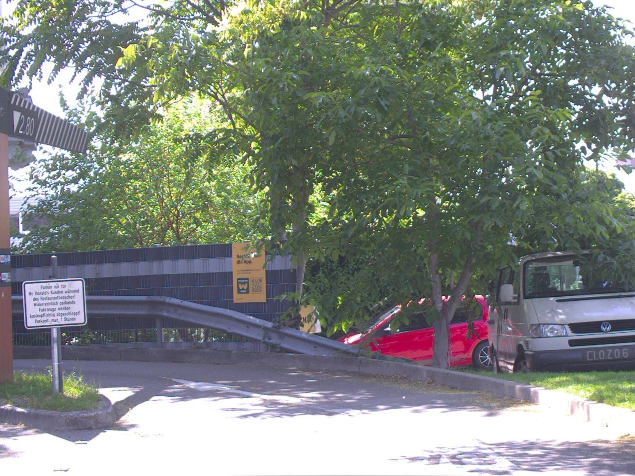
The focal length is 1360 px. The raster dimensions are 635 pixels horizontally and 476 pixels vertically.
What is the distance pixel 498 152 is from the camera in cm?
1553

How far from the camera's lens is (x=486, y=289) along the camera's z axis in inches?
797

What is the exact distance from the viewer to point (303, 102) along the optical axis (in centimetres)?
1616

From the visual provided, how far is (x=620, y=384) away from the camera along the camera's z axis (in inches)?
510

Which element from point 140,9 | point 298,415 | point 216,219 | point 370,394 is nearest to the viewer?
point 298,415

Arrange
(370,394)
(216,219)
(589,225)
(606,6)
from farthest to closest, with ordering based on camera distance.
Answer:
1. (216,219)
2. (606,6)
3. (589,225)
4. (370,394)

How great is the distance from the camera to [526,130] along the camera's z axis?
16.4 m

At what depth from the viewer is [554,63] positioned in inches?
649

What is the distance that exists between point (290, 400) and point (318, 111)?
138 inches

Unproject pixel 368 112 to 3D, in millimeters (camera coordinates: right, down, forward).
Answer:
(582, -1415, 15482)

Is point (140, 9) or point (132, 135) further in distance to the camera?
point (140, 9)

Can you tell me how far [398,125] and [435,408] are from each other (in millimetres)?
4050

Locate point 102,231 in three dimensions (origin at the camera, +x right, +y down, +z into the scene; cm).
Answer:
(-433, -14, 2753)

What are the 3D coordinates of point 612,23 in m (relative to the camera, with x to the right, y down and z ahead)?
(3.95, -2.85, 18.11)

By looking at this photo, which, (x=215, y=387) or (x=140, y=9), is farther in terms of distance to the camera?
(x=140, y=9)

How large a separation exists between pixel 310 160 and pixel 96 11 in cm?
768

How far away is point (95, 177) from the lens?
2599 centimetres

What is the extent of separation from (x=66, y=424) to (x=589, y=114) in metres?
8.46

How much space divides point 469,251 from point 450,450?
5622 mm

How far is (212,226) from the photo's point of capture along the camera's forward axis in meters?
24.9

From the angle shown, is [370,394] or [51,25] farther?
[51,25]

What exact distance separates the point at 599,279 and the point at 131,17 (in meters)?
7.53

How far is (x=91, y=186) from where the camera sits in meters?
26.4
